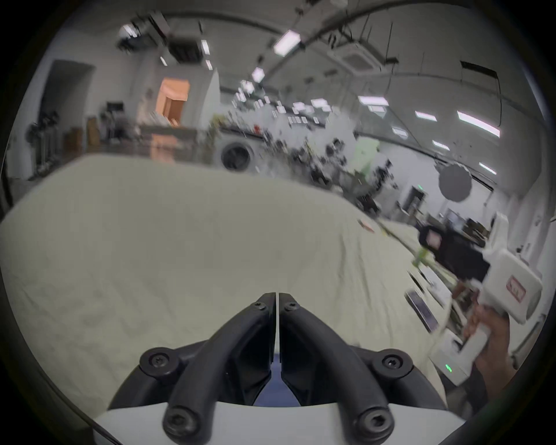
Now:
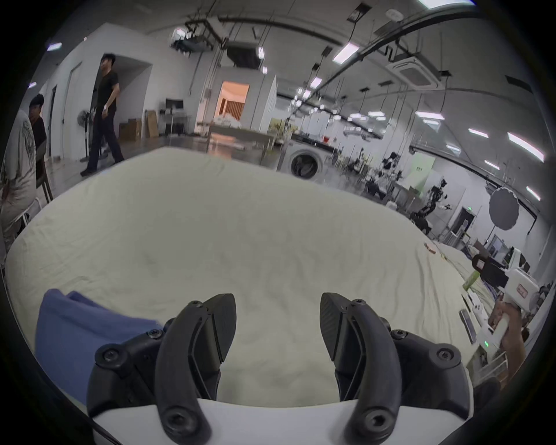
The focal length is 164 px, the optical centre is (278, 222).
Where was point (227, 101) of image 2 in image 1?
[171, 100]
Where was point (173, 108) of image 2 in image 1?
[113, 112]
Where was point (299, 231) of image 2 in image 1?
[174, 219]
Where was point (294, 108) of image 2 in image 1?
[239, 103]
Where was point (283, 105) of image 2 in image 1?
[227, 100]
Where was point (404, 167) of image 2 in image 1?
[348, 152]
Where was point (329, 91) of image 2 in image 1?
[272, 82]
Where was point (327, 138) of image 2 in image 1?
[258, 127]
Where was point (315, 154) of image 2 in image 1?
[245, 145]
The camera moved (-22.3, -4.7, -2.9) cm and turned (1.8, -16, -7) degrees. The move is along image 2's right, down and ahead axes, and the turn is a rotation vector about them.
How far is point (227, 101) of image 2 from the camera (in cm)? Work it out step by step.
Same point in image 1: (171, 100)
Lens distortion: too large to triangulate
Depth ≈ 539.5 cm
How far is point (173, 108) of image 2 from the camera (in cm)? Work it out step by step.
Same point in image 1: (113, 112)
Lens distortion: too large to triangulate
Depth ≈ 378.9 cm
